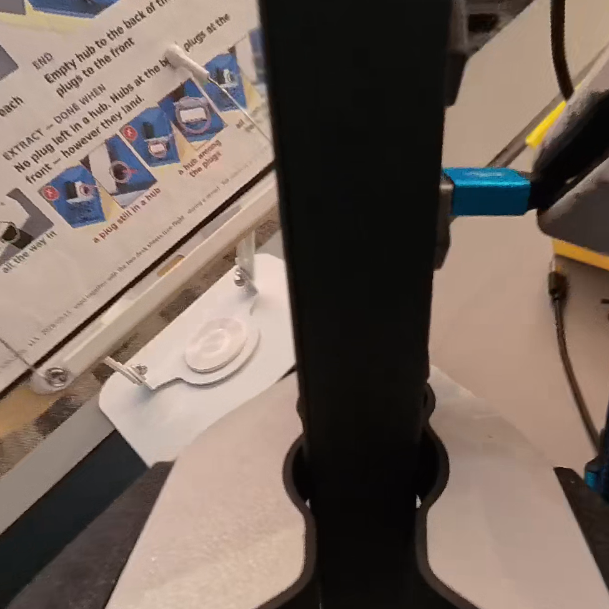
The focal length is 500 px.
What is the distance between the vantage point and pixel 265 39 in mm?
62

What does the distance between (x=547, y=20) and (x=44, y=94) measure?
0.616 metres

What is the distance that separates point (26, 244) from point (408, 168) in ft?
0.981

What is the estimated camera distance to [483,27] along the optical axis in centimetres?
238.7

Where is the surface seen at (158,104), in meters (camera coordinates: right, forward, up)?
(-0.082, 0.342, 0.110)

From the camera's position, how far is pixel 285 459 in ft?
0.300

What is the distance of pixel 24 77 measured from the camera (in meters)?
0.316

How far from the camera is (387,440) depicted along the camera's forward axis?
0.083 metres

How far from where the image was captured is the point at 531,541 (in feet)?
0.225

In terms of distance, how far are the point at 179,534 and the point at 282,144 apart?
58 millimetres

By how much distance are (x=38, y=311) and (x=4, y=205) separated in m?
0.057

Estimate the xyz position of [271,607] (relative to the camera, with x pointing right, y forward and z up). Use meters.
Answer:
(-0.005, 0.062, -0.041)

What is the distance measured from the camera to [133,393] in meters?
0.492

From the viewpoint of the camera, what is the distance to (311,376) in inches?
3.09

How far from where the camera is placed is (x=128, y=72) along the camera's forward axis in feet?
1.103

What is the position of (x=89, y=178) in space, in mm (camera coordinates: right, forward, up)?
(-119, 328, 65)
